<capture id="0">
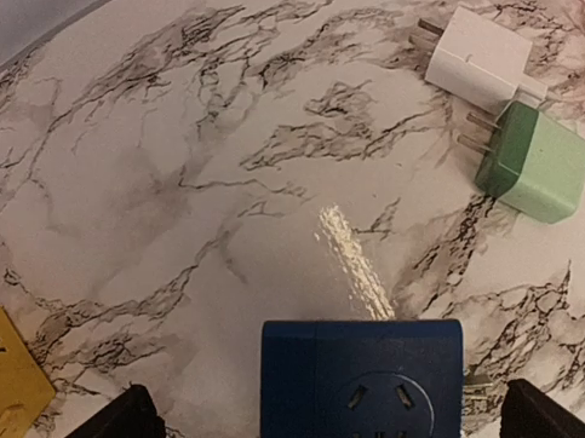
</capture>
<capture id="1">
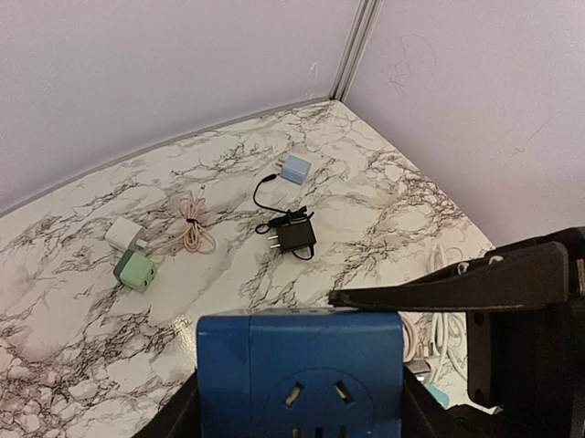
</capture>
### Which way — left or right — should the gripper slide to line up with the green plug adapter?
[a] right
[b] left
b

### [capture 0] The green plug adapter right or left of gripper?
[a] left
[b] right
b

